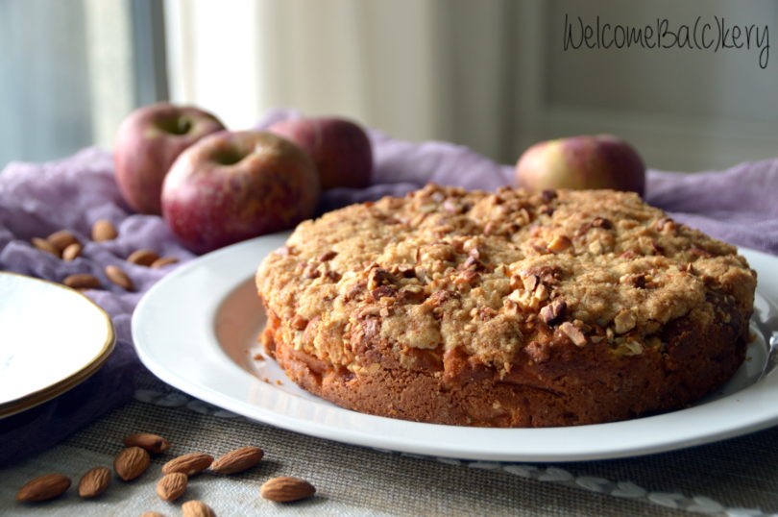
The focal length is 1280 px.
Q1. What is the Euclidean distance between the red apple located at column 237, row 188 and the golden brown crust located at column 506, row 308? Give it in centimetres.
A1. 27 cm

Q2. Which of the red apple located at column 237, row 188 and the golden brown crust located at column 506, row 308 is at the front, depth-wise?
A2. The golden brown crust

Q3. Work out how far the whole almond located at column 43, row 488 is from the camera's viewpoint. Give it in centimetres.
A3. 48 cm

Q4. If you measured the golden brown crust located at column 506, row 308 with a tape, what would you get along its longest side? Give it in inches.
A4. 8 in

